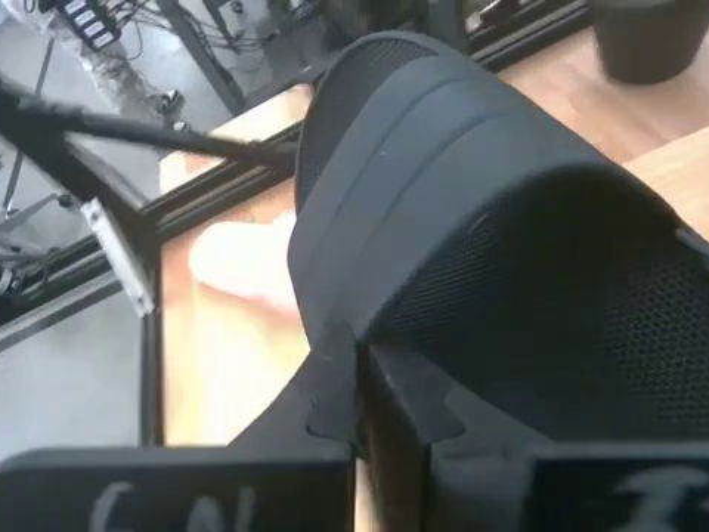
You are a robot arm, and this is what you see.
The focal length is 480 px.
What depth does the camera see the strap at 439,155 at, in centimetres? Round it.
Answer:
11 cm
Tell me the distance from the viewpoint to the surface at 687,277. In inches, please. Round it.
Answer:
4 in
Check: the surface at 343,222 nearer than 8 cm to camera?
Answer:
no
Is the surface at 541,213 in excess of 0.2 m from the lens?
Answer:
no
